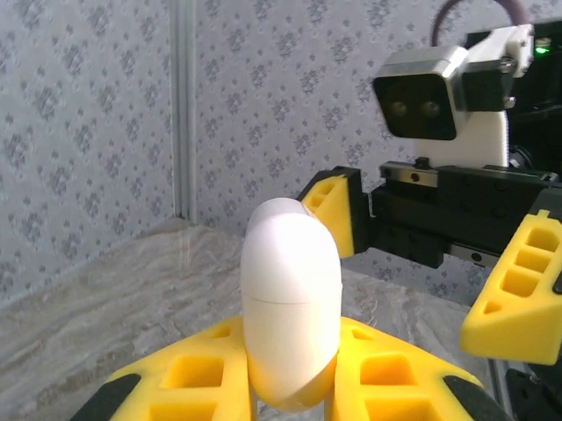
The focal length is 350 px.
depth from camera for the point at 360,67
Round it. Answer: 66 centimetres
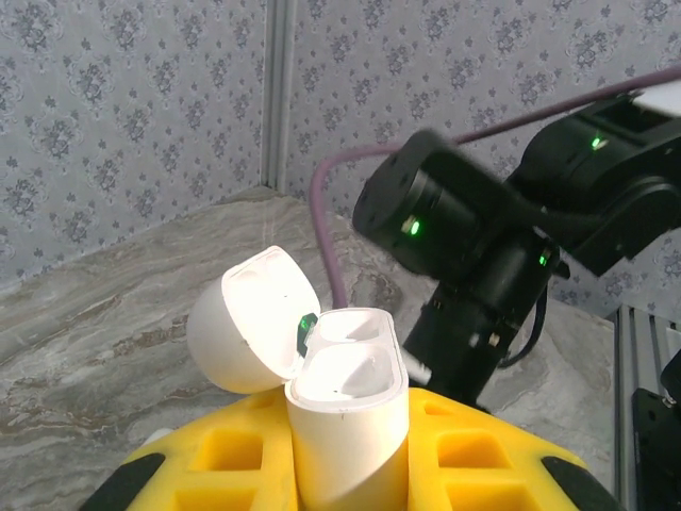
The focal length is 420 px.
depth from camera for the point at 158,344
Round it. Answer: 48 centimetres
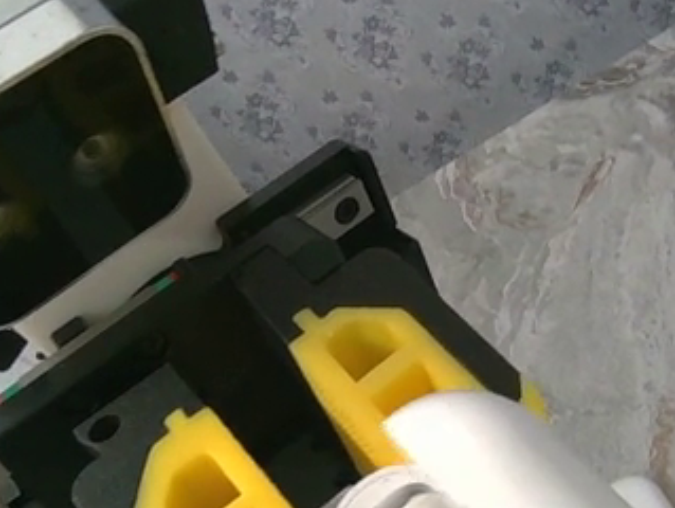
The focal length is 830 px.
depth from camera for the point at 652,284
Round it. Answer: 50 centimetres
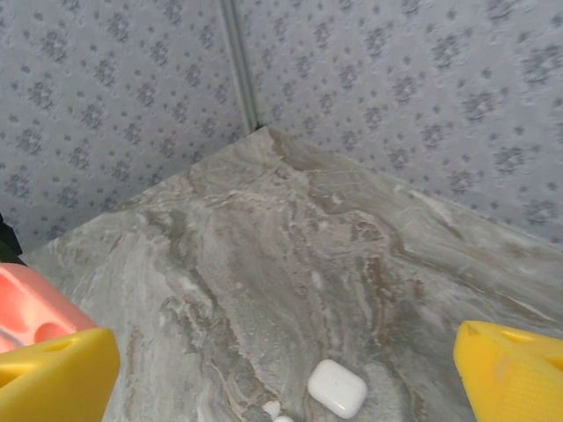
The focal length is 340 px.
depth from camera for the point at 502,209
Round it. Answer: 52 centimetres
